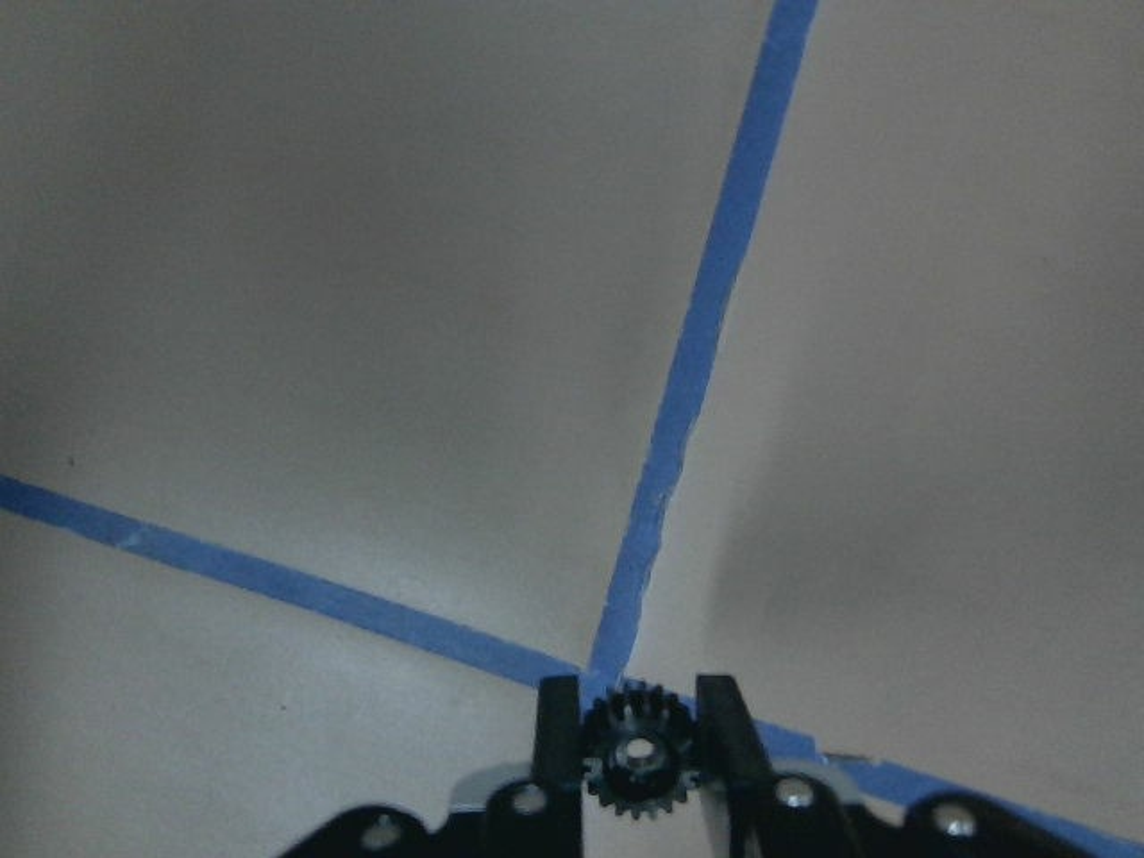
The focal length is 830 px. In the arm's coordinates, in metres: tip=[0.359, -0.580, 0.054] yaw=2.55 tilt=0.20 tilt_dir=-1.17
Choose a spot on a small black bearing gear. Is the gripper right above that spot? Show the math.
Small black bearing gear: pixel (637, 731)
Going straight down, the gripper lands at: (636, 728)
Gap right in the picture ≈ 0.002 m
Gap up in the picture ≈ 0.005 m
Picture right, in the arm's axes = (cos(yaw), sin(yaw)) = (cos(2.55), sin(2.55)) = (-0.830, 0.558)
Picture up, in the arm's axes = (-sin(yaw), cos(yaw)) = (-0.558, -0.830)
Move = gap right × picture right + gap up × picture up = 0.002 × (-0.830, 0.558) + 0.005 × (-0.558, -0.830) = (-0.004, -0.003) m
Goal = tip + move = (0.359, -0.580) + (-0.004, -0.003) = (0.355, -0.583) m
Distance to move = √((-0.004)² + (-0.003)²) = 0.005 m
Lined up (within 0.02 m)? 0.005 < 0.02, so yes
